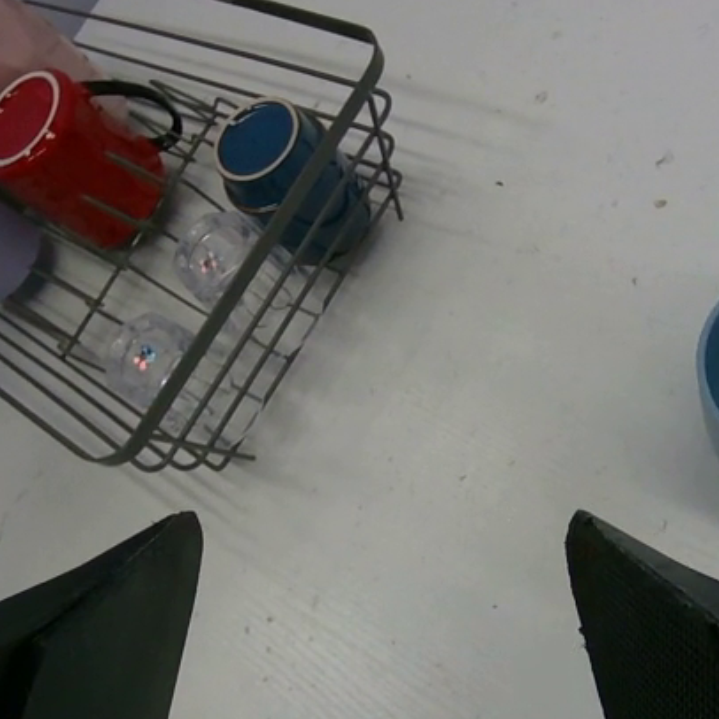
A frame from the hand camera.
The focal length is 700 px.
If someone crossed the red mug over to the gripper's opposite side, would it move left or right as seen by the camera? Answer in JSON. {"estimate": "right"}
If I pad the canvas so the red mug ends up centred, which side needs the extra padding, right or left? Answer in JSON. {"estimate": "left"}
